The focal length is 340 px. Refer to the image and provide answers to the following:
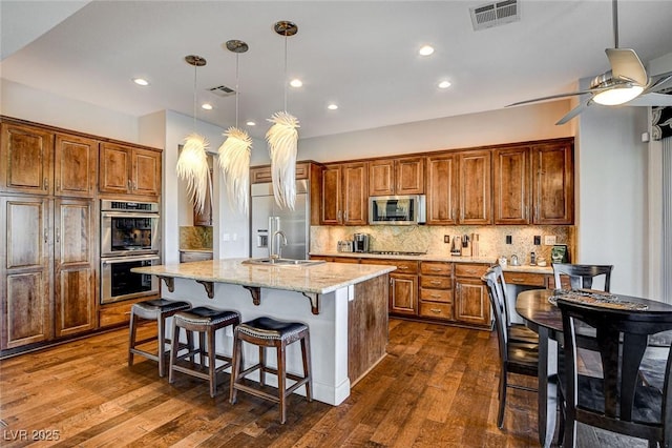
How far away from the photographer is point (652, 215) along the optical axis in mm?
3543

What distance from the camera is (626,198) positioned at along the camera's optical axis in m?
3.74

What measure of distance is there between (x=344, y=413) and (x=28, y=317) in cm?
356

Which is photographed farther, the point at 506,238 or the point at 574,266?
the point at 506,238

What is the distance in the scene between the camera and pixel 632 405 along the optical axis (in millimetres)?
1549

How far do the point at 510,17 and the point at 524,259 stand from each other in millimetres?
3257

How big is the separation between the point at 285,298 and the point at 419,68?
106 inches

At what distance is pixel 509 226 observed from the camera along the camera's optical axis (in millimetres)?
4871

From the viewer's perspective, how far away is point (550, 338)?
6.40ft

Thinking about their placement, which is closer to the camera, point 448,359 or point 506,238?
point 448,359

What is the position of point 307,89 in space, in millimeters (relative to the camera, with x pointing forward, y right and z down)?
(4203, -352, -1633)

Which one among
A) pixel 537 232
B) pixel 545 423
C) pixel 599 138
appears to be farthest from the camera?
pixel 537 232

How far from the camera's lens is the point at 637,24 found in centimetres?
286

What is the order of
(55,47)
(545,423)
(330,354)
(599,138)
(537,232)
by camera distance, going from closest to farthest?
(545,423) < (330,354) < (55,47) < (599,138) < (537,232)

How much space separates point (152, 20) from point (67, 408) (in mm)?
3054

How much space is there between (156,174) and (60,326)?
2.20 m

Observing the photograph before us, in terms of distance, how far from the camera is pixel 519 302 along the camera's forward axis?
2475mm

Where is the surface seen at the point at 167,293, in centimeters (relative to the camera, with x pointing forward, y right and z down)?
(362, -177, 73)

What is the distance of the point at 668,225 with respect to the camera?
3363 millimetres

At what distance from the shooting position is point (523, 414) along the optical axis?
2.48 m

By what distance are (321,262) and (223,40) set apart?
2334mm

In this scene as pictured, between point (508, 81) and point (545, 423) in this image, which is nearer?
point (545, 423)

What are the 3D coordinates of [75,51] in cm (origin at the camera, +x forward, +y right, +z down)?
(328, -248, -164)
